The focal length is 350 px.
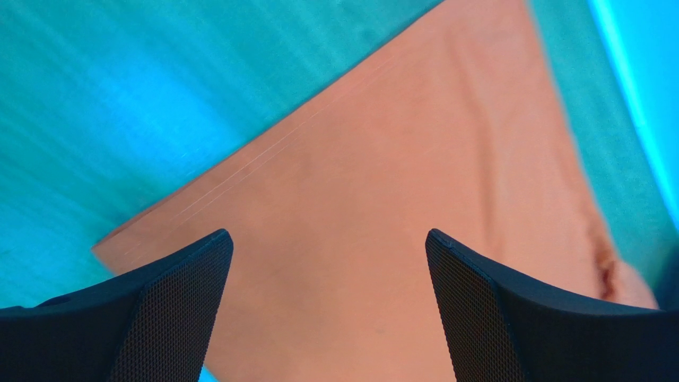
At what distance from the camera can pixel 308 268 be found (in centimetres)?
25.6

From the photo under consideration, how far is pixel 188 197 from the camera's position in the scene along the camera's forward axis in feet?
0.698

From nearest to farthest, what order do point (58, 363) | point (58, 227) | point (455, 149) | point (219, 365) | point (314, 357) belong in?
point (58, 363), point (58, 227), point (219, 365), point (314, 357), point (455, 149)

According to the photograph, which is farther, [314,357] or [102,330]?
[314,357]

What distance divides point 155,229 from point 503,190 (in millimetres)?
323

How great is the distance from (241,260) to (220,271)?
0.319ft

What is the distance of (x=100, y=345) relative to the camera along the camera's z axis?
0.069 metres

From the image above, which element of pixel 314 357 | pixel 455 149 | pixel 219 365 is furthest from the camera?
pixel 455 149

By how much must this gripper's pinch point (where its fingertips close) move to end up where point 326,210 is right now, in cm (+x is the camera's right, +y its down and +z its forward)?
(-0.6, -0.7, 11.2)

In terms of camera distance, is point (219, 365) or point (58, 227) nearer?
point (58, 227)

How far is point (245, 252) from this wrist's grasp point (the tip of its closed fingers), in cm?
10.5

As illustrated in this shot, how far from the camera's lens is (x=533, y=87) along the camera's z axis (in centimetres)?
37.7

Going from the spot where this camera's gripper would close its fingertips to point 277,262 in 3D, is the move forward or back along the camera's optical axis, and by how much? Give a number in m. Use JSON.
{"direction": "forward", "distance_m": 0.095}

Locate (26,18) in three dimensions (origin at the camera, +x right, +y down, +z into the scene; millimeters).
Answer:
(-157, -89, 171)

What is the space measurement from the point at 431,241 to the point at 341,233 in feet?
0.425

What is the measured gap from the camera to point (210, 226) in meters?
0.220

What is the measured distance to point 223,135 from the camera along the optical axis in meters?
0.221

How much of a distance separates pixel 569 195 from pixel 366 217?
30.3 cm

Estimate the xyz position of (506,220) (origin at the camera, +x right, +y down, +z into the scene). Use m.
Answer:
(0.176, 0.027, 0.367)

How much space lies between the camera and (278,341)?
0.815ft

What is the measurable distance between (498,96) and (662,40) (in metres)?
0.313

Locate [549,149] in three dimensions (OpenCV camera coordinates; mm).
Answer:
(242, -54, 398)

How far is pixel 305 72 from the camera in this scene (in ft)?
0.805

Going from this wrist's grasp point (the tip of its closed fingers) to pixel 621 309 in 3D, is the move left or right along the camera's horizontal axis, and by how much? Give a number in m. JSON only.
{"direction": "right", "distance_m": 0.058}

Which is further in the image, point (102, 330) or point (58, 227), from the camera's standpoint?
point (58, 227)

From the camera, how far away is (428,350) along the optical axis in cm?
32.4

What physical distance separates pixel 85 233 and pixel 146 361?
14.0 cm
